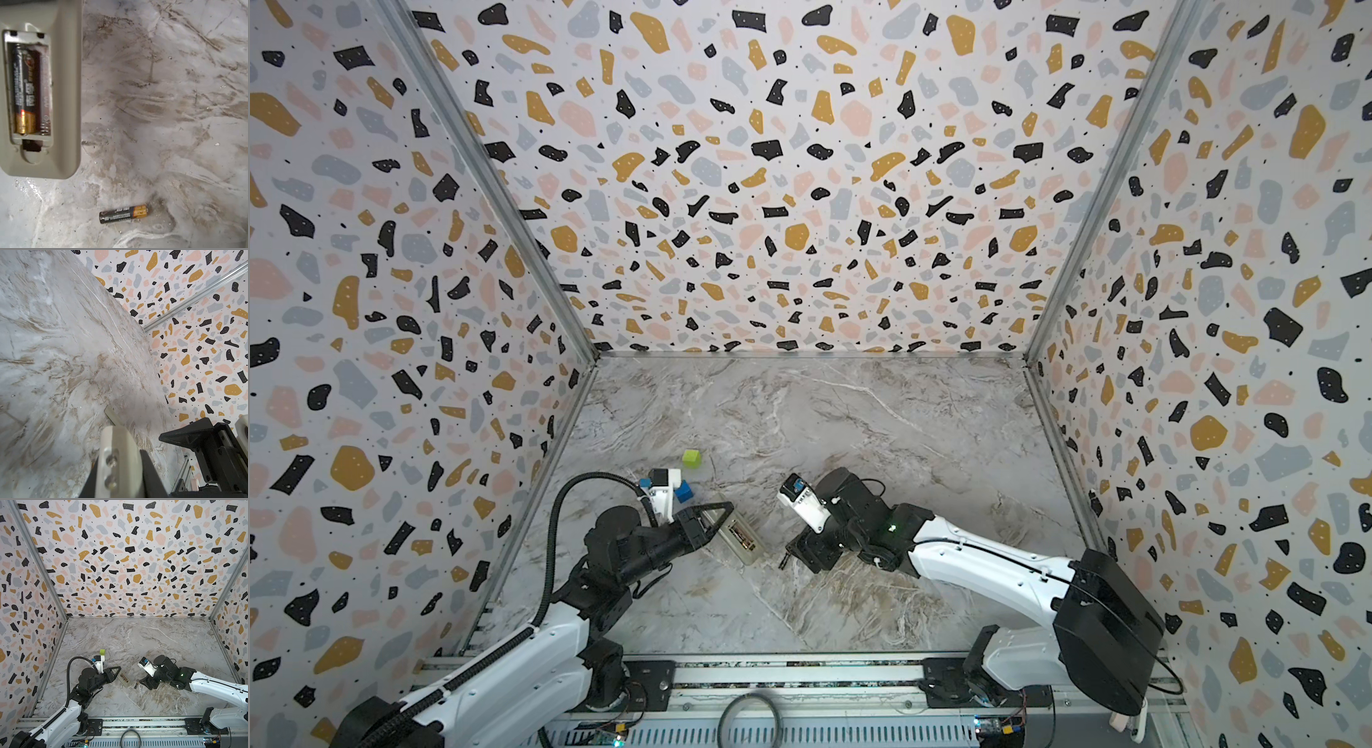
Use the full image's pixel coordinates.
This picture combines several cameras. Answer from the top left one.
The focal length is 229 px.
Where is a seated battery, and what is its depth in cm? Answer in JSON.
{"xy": [25, 84], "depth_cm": 12.4}
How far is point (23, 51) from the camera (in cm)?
11.9
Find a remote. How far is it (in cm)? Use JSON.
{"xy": [66, 84], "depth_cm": 12.4}
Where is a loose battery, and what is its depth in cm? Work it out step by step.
Location: (124, 214)
Opposite edges: (99, 218), (148, 210)
Size in pixels = sqrt((148 - 99)^2 + (218 - 210)^2) = 50 px
Physical size ≈ 4.4 cm
Depth = focal length * physical size / size in pixels = 229 * 4.4 / 50 = 20.2 cm
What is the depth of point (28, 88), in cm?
12.5
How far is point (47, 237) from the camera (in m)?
0.21
